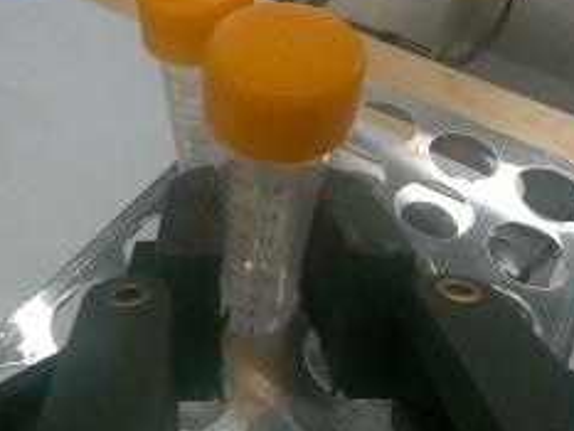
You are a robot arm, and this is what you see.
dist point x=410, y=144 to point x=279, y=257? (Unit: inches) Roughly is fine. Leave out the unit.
3
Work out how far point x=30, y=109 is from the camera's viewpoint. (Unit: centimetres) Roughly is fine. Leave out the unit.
25
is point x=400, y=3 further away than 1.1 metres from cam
Yes.
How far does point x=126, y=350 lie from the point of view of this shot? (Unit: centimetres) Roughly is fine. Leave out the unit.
6
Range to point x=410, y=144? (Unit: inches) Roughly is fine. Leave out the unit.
6
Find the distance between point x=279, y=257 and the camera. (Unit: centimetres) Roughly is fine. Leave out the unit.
8
